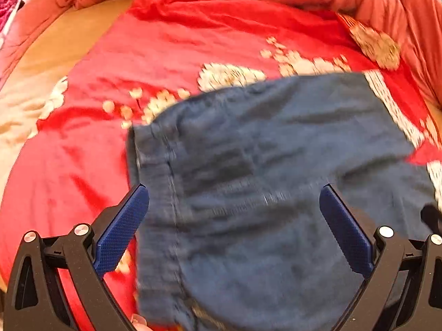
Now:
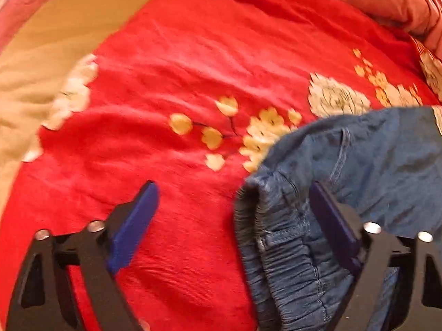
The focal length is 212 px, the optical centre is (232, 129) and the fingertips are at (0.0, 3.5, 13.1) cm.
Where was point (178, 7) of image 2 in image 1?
[119, 36]
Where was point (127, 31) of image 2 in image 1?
[86, 58]
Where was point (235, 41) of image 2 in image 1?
[153, 52]
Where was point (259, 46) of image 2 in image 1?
[170, 52]
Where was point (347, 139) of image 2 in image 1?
[218, 102]
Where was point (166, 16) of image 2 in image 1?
[111, 44]
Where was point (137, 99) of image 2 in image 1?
[87, 96]
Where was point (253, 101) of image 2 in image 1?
[152, 88]
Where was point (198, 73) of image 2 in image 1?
[121, 77]
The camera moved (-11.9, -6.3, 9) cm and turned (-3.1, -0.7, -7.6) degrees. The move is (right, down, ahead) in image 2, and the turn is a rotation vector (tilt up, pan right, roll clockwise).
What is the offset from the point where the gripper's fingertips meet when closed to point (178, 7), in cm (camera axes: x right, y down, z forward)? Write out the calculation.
In image 1: (119, 36)
Lens distortion: too large to triangulate
Depth ≈ 24.8 cm
Right of the camera ≈ -7.3 cm
Down from the camera ≈ -16.6 cm
From the fingertips = (right, down, depth) − fingertips = (-7.3, -16.6, 24.8) − (0.0, 3.5, 13.1) = (-7.3, -20.1, 11.7) cm
Would the fingertips close on that exact spot? no
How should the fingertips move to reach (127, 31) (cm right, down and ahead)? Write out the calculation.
In image 1: (86, 58)
Lens distortion: too large to triangulate
Depth ≈ 20.0 cm
Right of the camera ≈ -11.8 cm
Down from the camera ≈ -11.1 cm
From the fingertips = (right, down, depth) − fingertips = (-11.8, -11.1, 20.0) − (0.0, 3.5, 13.1) = (-11.8, -14.6, 6.9) cm
Would the fingertips close on that exact spot? no
